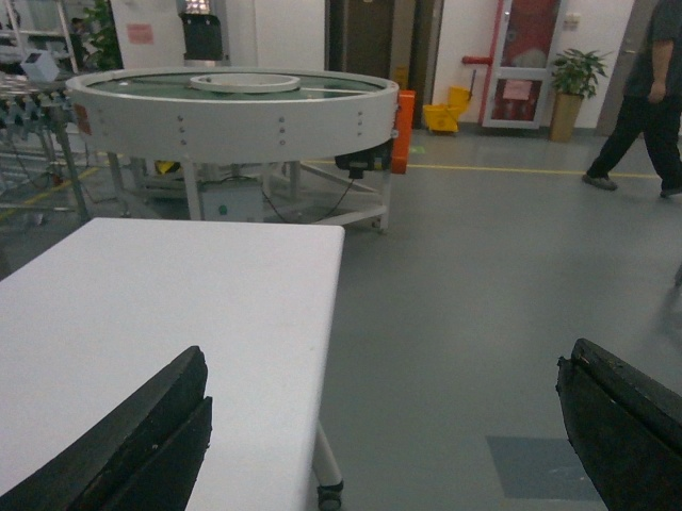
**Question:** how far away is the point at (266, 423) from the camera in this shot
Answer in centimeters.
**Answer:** 40.9 centimeters, roughly.

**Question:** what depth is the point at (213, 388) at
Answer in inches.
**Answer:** Roughly 17.8 inches.

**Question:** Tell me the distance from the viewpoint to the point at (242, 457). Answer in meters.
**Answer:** Roughly 0.375 meters from the viewpoint.

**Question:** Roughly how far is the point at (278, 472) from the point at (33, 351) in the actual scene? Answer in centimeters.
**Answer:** About 34.5 centimeters.

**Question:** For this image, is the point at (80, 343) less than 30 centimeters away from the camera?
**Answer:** No

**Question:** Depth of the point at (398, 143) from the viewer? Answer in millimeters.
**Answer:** 2283 millimeters from the camera.

